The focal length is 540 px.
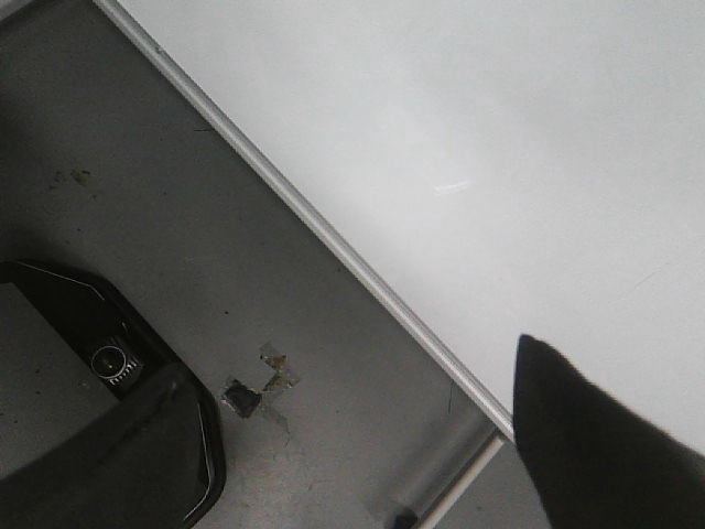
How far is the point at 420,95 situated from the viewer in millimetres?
325

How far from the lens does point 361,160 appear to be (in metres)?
0.371

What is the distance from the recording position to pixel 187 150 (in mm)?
1103

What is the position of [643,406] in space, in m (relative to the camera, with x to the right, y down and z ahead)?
(0.185, 0.097, 0.344)

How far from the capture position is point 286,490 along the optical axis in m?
1.004

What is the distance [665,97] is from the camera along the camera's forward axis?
0.852 feet

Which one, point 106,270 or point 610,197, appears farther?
point 106,270

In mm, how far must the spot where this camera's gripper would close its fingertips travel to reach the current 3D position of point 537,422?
35

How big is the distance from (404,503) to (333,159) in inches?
33.71

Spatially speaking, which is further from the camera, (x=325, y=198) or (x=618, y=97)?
(x=325, y=198)

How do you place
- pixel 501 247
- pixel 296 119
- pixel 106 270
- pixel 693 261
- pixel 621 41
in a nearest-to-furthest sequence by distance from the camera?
pixel 621 41
pixel 693 261
pixel 501 247
pixel 296 119
pixel 106 270

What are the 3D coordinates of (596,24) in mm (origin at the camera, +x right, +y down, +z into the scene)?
(118, -108, 261)

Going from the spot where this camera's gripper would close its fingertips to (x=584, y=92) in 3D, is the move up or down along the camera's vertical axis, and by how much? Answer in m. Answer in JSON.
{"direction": "up", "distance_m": 0.113}

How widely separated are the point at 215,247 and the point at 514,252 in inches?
32.24

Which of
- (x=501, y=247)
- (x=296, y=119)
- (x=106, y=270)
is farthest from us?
(x=106, y=270)

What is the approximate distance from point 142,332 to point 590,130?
2.829 ft

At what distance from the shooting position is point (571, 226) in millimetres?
314

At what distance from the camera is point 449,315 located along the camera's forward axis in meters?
0.393

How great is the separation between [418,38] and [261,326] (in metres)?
0.819

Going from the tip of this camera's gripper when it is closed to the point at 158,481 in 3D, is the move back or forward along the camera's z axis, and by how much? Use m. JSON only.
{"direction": "back", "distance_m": 0.024}

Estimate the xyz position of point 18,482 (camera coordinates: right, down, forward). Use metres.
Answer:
(-0.043, 0.030, 0.072)

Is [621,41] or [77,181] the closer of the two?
[621,41]

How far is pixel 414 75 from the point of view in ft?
1.054

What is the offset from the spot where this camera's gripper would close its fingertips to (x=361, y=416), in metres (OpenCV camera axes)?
(0.022, 0.286, 0.937)

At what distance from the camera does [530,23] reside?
276 mm

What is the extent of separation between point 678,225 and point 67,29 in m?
1.195

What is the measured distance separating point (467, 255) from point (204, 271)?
2.583ft
